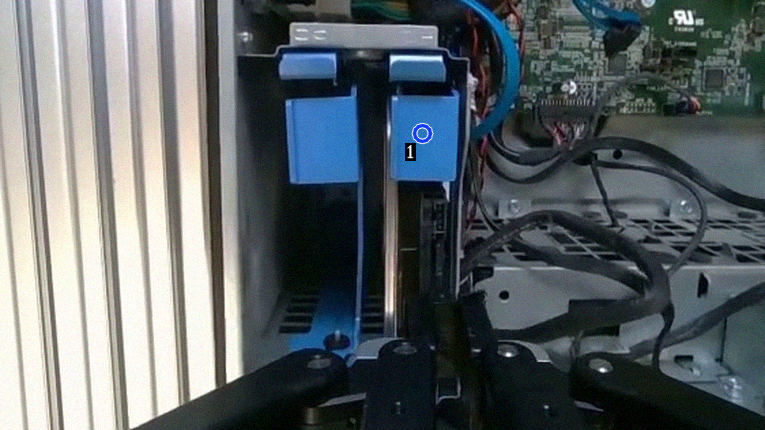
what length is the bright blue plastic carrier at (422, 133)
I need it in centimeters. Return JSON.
{"value_cm": 4}
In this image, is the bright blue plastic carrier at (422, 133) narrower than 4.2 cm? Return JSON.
{"value": true}
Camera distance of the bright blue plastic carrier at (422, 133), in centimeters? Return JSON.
{"value_cm": 17}
